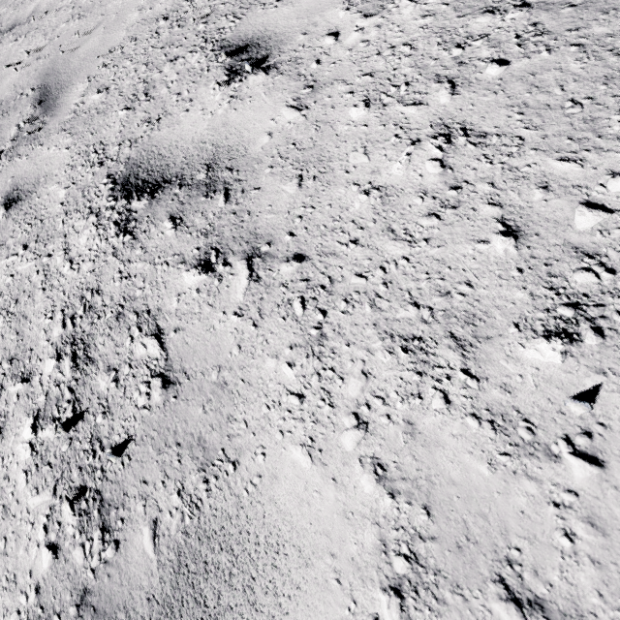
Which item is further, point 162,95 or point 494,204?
point 162,95

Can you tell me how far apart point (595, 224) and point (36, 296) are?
2.56 m

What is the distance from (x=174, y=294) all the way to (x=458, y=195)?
48.2 inches

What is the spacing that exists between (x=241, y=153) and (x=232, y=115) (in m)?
0.35

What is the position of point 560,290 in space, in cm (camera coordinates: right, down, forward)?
(72, -6, 89)

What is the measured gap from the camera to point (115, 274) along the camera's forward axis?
5.24ft

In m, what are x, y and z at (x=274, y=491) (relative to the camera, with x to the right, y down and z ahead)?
(-0.11, 0.57, 0.98)

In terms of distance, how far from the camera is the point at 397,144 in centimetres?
126

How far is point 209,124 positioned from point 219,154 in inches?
11.9

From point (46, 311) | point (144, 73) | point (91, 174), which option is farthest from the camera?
point (144, 73)

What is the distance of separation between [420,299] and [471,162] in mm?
554

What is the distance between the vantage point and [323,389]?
3.37 ft

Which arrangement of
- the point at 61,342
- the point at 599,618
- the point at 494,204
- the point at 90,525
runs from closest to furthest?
the point at 599,618 < the point at 494,204 < the point at 90,525 < the point at 61,342

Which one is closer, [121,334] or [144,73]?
[121,334]

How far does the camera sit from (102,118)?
2352mm

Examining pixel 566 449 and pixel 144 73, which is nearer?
pixel 566 449

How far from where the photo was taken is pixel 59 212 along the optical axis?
2.03 metres

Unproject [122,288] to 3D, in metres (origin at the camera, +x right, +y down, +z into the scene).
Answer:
(-0.93, -0.11, 1.54)

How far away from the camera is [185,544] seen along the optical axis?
3.34 ft

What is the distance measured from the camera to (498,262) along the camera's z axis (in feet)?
3.18

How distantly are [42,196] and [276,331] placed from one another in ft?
7.40

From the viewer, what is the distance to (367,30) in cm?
162

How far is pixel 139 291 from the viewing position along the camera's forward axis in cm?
149
